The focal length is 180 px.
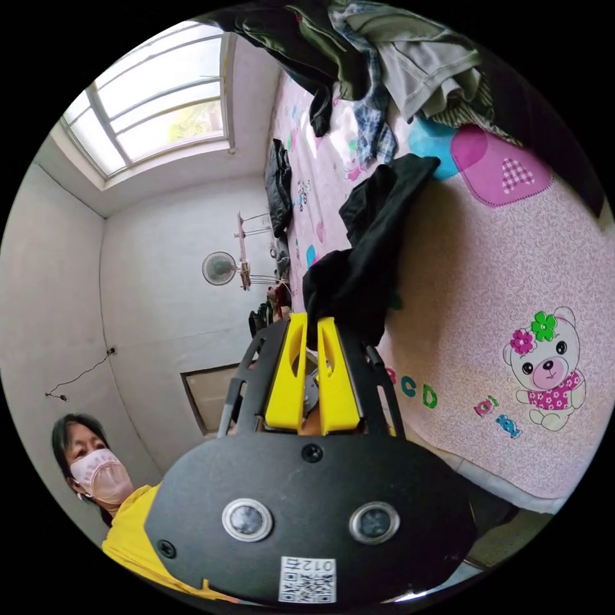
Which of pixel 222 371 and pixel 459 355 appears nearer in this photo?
pixel 459 355

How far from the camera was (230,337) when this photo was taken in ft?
7.213

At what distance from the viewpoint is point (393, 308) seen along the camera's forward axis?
15.23 inches

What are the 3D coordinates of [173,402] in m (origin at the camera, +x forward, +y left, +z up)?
(1.982, 1.968, -1.282)

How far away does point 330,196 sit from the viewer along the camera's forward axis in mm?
577

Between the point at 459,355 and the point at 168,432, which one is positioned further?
the point at 168,432

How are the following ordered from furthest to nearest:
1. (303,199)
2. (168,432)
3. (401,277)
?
(168,432), (303,199), (401,277)

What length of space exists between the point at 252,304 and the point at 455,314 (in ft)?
7.357

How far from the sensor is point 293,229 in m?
1.161

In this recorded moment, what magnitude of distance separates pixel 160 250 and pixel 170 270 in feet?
1.198

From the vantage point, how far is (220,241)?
2119 millimetres

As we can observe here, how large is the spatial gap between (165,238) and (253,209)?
52.02 inches

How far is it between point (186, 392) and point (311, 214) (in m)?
2.677

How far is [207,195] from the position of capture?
6.648 feet

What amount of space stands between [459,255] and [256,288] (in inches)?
88.09

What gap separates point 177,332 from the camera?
2.005 m

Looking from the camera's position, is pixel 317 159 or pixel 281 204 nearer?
pixel 317 159

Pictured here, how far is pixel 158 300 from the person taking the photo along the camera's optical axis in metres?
1.908

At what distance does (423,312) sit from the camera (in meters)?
0.303

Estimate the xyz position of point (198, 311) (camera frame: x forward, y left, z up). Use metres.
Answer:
(2.075, 1.444, 0.032)

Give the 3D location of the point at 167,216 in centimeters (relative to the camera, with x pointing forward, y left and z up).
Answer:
(187.0, 203.9, 140.4)

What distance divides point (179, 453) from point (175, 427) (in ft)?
1.939

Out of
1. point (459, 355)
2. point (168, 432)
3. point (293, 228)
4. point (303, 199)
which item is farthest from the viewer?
point (168, 432)
